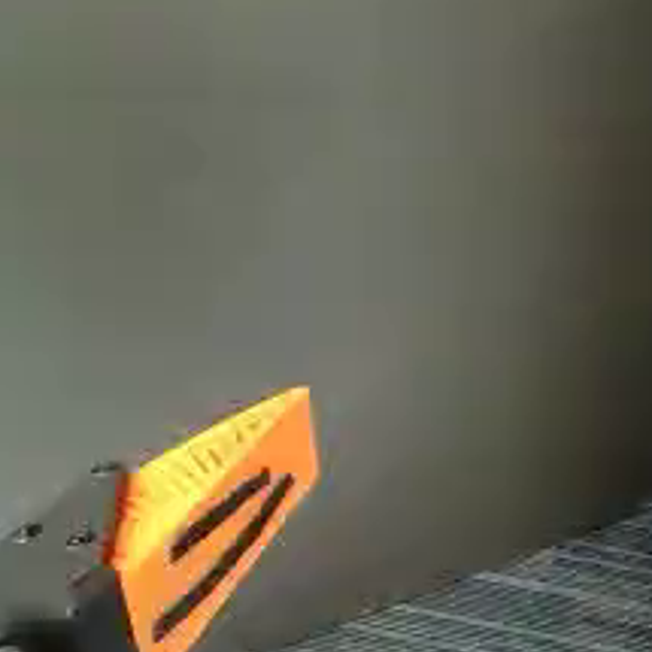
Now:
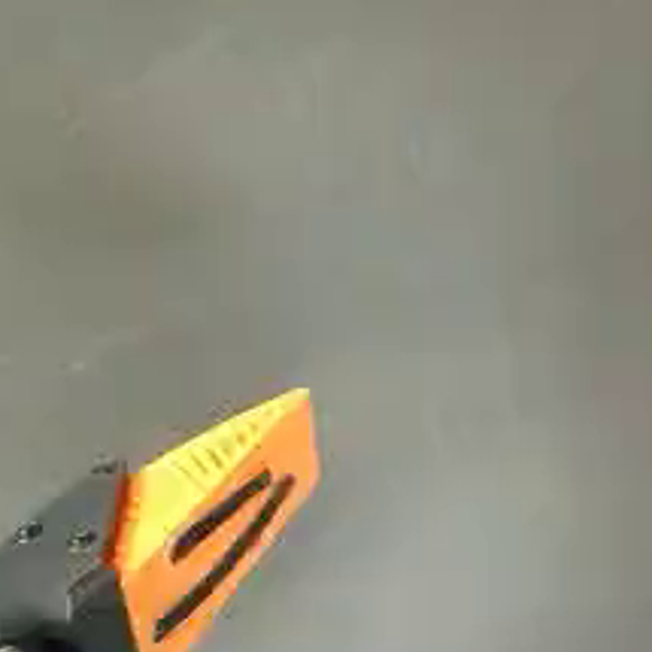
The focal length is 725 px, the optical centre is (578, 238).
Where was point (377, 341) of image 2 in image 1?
out of view
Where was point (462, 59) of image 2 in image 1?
out of view
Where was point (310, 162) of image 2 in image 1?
out of view
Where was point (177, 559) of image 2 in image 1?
on the gripper
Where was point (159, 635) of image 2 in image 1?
on the gripper
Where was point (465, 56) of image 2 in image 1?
out of view
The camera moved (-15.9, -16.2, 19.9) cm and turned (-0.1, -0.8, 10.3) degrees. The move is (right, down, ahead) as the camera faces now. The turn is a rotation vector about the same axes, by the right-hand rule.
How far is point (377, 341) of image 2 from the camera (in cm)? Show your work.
Same point in image 1: out of view, so can't triangulate
Estimated depth ≈ 25.3 cm
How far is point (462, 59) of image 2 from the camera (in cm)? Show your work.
Same point in image 1: out of view, so can't triangulate
Estimated depth ≈ 21.0 cm
